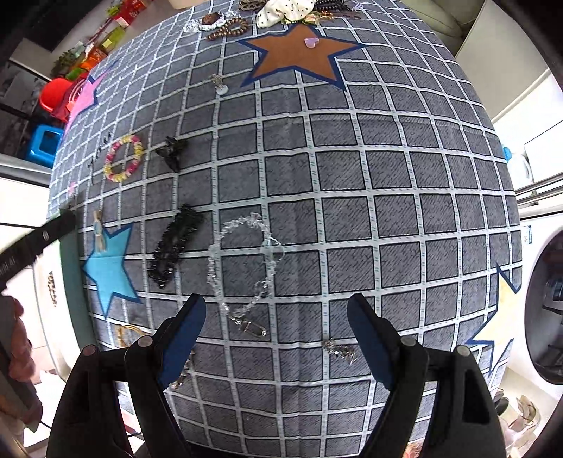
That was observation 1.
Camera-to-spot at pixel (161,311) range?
Its depth is about 18.2 cm.
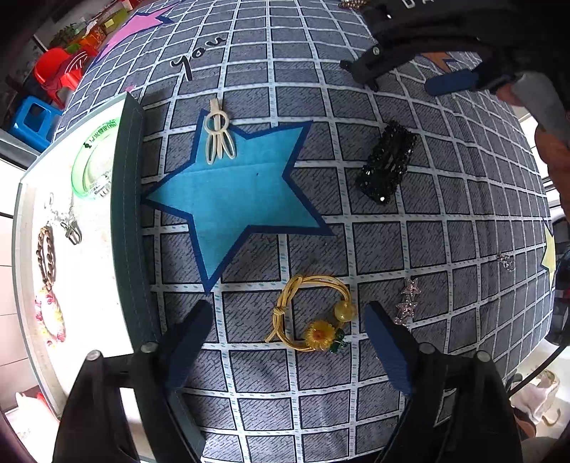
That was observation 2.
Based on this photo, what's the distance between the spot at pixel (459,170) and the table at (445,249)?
Around 8.0 cm.
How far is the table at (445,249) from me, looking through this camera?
The depth is 14.0 cm.
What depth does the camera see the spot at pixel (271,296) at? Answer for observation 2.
I'd say 13.1 cm.
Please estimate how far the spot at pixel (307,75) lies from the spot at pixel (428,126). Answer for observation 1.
Straight line: 13.0 cm.
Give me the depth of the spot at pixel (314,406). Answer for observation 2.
It's about 12.4 cm away.
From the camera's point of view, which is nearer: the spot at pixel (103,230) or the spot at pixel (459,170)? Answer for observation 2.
The spot at pixel (103,230) is closer to the camera.
